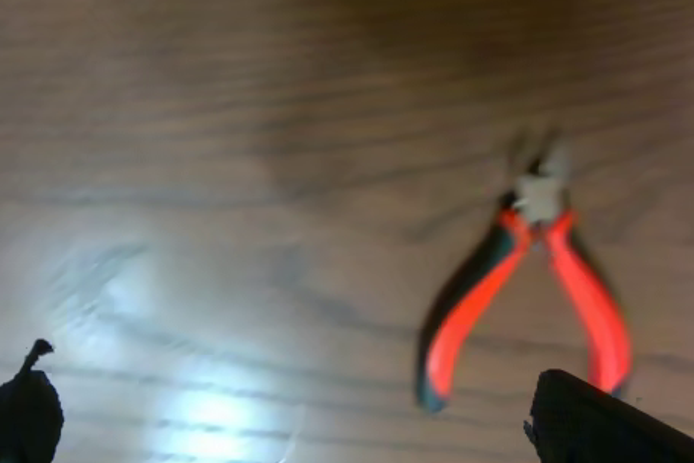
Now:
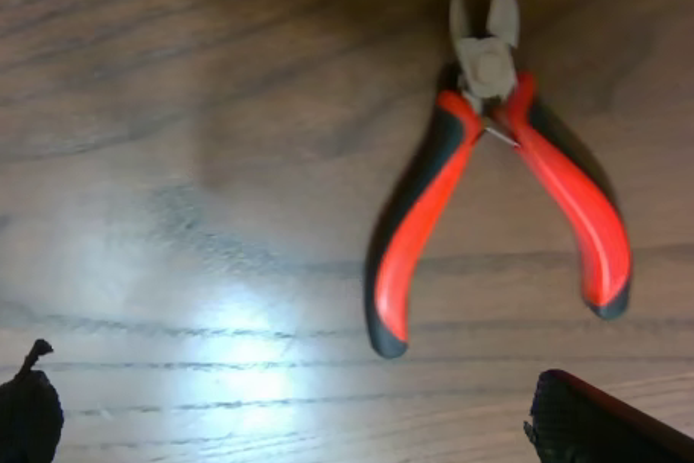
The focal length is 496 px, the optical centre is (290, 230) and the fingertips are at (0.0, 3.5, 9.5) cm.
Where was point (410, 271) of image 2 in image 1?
[460, 342]
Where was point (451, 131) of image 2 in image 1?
[504, 240]
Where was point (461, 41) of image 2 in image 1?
[521, 177]
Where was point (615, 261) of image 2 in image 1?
[620, 359]
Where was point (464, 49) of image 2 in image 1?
[522, 182]
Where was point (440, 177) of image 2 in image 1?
[494, 272]
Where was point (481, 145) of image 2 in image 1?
[527, 254]
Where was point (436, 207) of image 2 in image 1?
[487, 295]
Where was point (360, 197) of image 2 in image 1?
[424, 278]
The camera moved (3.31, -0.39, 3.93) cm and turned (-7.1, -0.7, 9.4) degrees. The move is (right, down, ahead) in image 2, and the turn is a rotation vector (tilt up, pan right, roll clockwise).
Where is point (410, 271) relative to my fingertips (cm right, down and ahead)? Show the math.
In image 1: (460, 342)
Lens distortion: small
Corrected for the turn = (460, 342) rotated by (7.1, 0.7, -9.4) degrees = (475, 250)
Shift in x = 475 - 410 = 65 px
Pixels from centre = 475 - 290 = 185 px
Depth = (focal length * move right - pixels from centre * move ahead) / shift = (496 * 3.31 - 185 * 3.93) / 65 = (1641.76 - 727.05) / 65 = 914.71 / 65 = 14.1 cm
Right of the camera = (x - centre x) * depth / focal length = (410 - 290) * 14.1 / 496 = 3.4 cm
Down from the camera = (y - centre y) * depth / focal length = (271 - 230) * 14.1 / 496 = 1.2 cm
Offset = (right, down, depth) - fingertips = (3.4, 1.2, 14.1) - (0.0, 3.5, 9.5) = (3.4, -2.3, 4.6) cm
Between the fingers? no
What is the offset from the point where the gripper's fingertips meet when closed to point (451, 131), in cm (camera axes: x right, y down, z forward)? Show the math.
In image 1: (504, 240)
Lens distortion: small
Corrected for the turn = (504, 240) rotated by (7.1, 0.7, -9.4) degrees = (507, 142)
Shift in x = 507 - 451 = 56 px
Pixels from centre = 507 - 290 = 217 px
Depth = (focal length * move right - pixels from centre * move ahead) / shift = (496 * 3.31 - 217 * 3.93) / 56 = (1641.76 - 852.81) / 56 = 788.95 / 56 = 14.1 cm
Right of the camera = (x - centre x) * depth / focal length = (451 - 290) * 14.1 / 496 = 4.6 cm
Down from the camera = (y - centre y) * depth / focal length = (131 - 230) * 14.1 / 496 = -2.8 cm
Offset = (right, down, depth) - fingertips = (4.6, -2.8, 14.1) - (0.0, 3.5, 9.5) = (4.6, -6.3, 4.6) cm
Between the fingers? no
